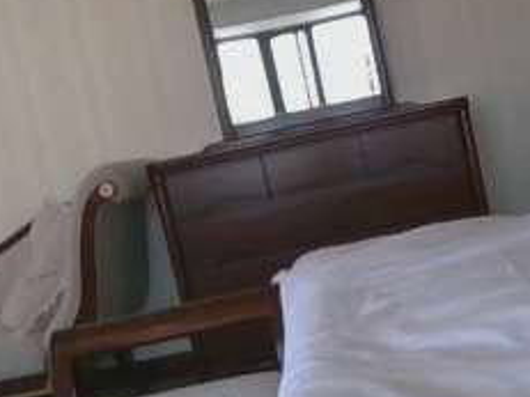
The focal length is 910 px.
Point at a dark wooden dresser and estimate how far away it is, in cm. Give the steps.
Location: (246, 205)
Edge pixels: (166, 230), (478, 161)
Size in pixels = sqrt((478 - 166)^2 + (230 - 161)^2) = 320 px
Actual size ≈ 112.9 cm
Depth = focal length * actual size / size in pixels = 910 * 112.9 / 320 = 321.1 cm
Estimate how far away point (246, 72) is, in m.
3.60
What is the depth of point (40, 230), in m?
3.36
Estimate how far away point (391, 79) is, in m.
3.67
